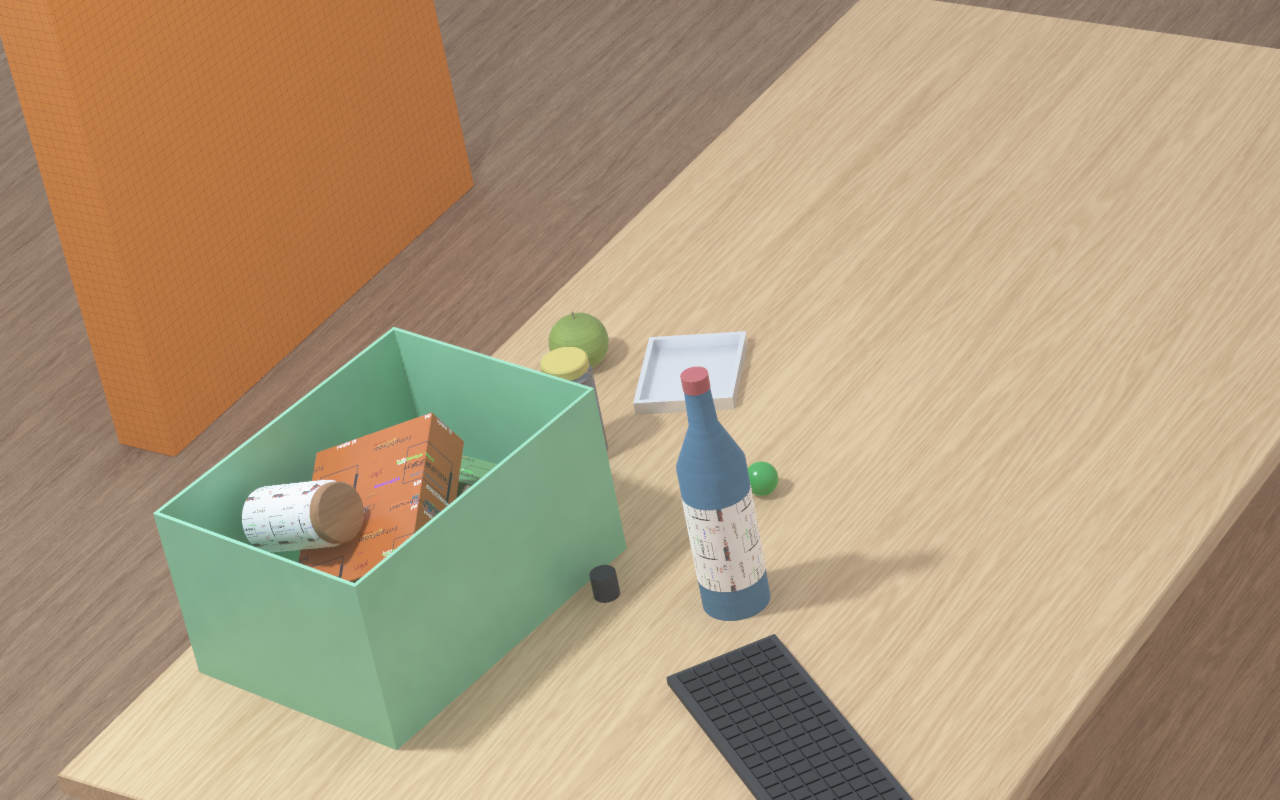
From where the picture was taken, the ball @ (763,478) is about 4.3 m away.
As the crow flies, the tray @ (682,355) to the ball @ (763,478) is 0.3 m.
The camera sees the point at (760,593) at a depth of 4.1 m.
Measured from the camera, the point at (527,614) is 4.2 m away.
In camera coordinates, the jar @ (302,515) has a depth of 4.1 m.
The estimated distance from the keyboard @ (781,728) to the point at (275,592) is 0.6 m.
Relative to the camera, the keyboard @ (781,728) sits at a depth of 3.9 m.
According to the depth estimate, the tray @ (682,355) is 4.6 m from the camera.
